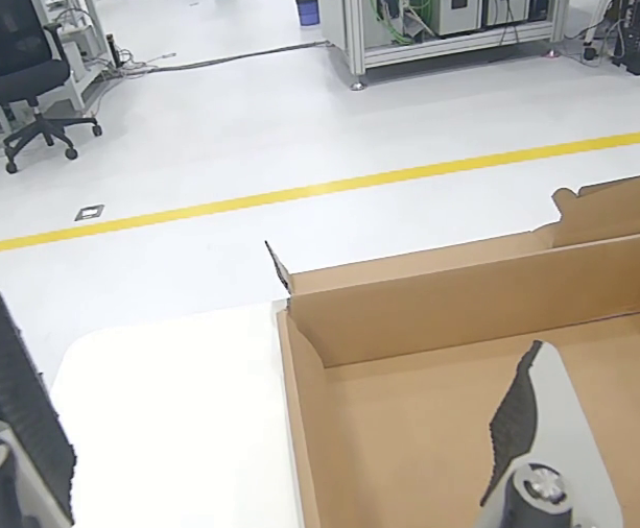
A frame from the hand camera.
Is it the case that point [450, 85] lies farther from the camera than point [360, 241]?
1) No
2) Yes
2) Yes
Which is closest to the camera between point [322, 219] and point [361, 74]?
1) point [322, 219]
2) point [361, 74]
1) point [322, 219]
Report the depth value at point [428, 204].
1) 2.0 m
2) 1.4 m
1) 2.0 m
Tell me the distance from the viewpoint to point [307, 115].
1) 2.9 m
2) 1.5 m
3) 10.6 m
4) 5.5 m
1) 2.9 m
So how far away from us is point [500, 15] in this picture?
1) 1.7 m
2) 5.4 m
3) 9.6 m
4) 3.1 m
4) 3.1 m
What's the length of the vector from point [500, 15] to point [428, 204]?
1) 3.1 m
2) 5.7 m
3) 1.0 m
4) 1.7 m
4) 1.7 m
